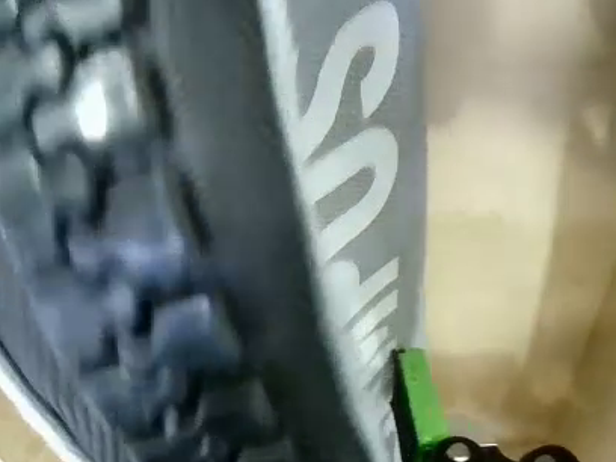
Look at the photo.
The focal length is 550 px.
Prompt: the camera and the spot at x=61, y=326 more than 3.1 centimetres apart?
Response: Yes

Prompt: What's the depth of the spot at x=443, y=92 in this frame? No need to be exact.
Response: About 14 centimetres

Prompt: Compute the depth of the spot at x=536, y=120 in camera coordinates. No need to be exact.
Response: About 14 centimetres

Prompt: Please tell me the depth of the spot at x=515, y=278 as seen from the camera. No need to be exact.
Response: About 18 centimetres

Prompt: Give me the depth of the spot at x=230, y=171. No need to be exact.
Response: About 6 centimetres

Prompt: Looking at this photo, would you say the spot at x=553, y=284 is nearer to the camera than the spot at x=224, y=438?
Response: No

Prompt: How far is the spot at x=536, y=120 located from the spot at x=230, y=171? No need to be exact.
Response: About 12 centimetres

